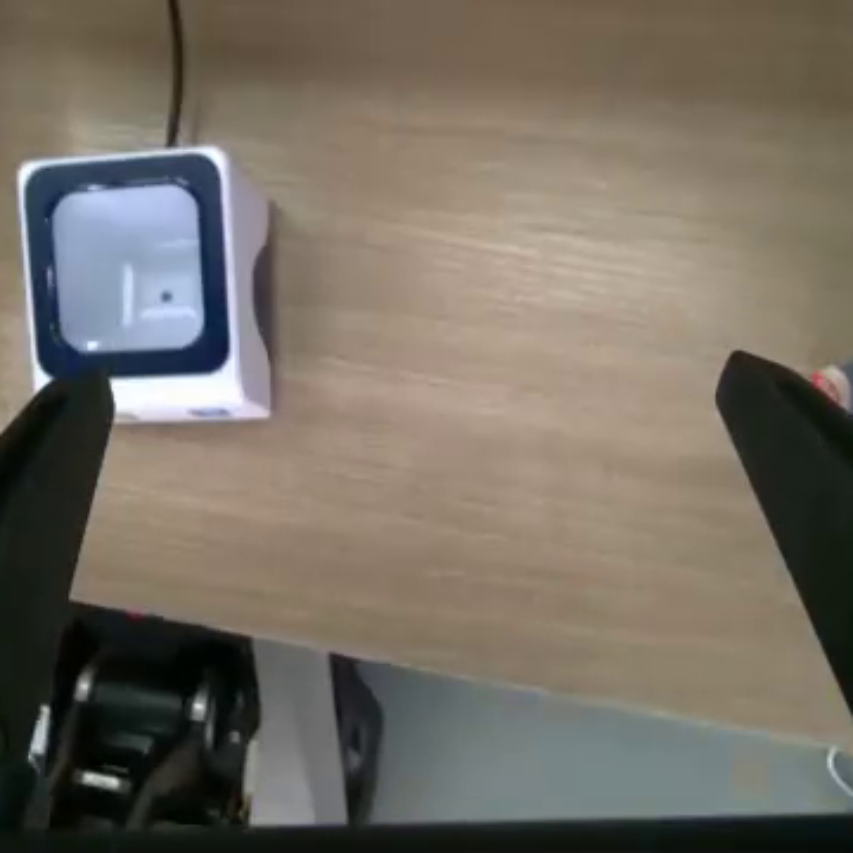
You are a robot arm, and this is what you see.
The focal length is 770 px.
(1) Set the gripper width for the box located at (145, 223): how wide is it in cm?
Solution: 10.3 centimeters
